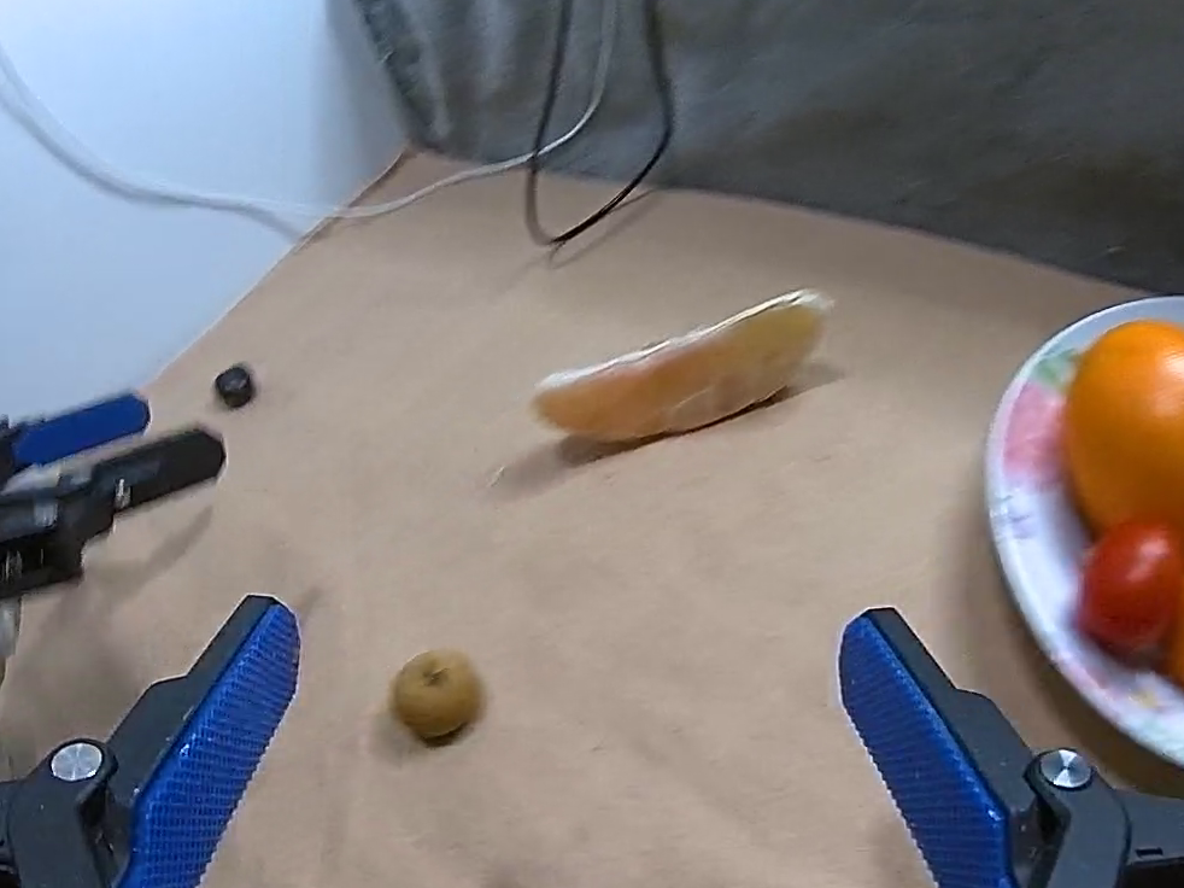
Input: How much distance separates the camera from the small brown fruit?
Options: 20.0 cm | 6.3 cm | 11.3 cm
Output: 20.0 cm
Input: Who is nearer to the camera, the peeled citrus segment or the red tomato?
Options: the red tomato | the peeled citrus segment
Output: the red tomato
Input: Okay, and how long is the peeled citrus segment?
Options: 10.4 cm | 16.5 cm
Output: 10.4 cm
